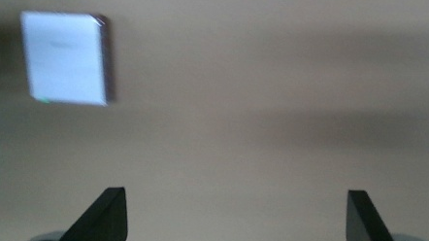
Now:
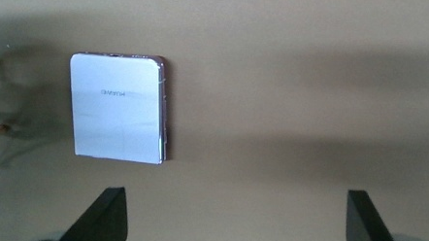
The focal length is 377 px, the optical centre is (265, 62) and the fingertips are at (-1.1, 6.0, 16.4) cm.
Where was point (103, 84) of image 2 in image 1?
[52, 39]
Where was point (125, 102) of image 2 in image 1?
[72, 54]
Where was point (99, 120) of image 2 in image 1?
[51, 71]
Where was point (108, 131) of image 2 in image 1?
[58, 79]
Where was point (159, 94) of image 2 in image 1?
[102, 47]
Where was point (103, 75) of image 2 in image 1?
[51, 31]
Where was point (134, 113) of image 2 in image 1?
[80, 63]
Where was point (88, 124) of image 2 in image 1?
[42, 74]
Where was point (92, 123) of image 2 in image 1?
[45, 73]
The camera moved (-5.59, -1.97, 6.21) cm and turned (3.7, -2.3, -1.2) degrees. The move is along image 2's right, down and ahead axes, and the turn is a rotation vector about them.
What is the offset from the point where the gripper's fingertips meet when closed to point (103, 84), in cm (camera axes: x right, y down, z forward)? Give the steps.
Same point in image 1: (52, 39)
Lens distortion: small
With the camera's turn undone = (52, 39) rotated by (-3.7, 2.3, 1.2) degrees = (72, 59)
Disparity in x = 72 - 103 = -31 px
Pixels from centre = 72 - 265 = -193 px
Depth = (focal length * move right - pixels from centre * move ahead) / disparity = (377 * (-5.59) - (-193) * 6.21) / (-31) = (-2107.43 - (-1198.53)) / (-31) = -908.9 / (-31) = 29.3 cm
Right of the camera = (x - centre x) * depth / focal length = (103 - 265) * 29.3 / 377 = -12.6 cm
Down from the camera = (y - centre y) * depth / focal length = (84 - 62) * 29.3 / 377 = 1.7 cm
From the fingertips = (right, down, depth) - fingertips = (-12.6, 1.7, 29.3) - (-1.1, 6.0, 16.4) = (-11.5, -4.3, 12.9) cm
Between the fingers? no
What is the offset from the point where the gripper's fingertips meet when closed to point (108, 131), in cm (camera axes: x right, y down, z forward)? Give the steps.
Same point in image 1: (58, 79)
Lens distortion: small
With the camera's turn undone = (58, 79) rotated by (-3.7, 2.3, 1.2) degrees = (76, 99)
Disparity in x = 76 - 108 = -32 px
Pixels from centre = 76 - 265 = -189 px
Depth = (focal length * move right - pixels from centre * move ahead) / disparity = (377 * (-5.59) - (-189) * 6.21) / (-32) = (-2107.43 - (-1173.69)) / (-32) = -933.74 / (-32) = 29.2 cm
Right of the camera: about -12.3 cm
Down from the camera: about 5.4 cm
From the fingertips = (right, down, depth) - fingertips = (-12.3, 5.4, 29.2) - (-1.1, 6.0, 16.4) = (-11.2, -0.6, 12.8) cm
Between the fingers? no
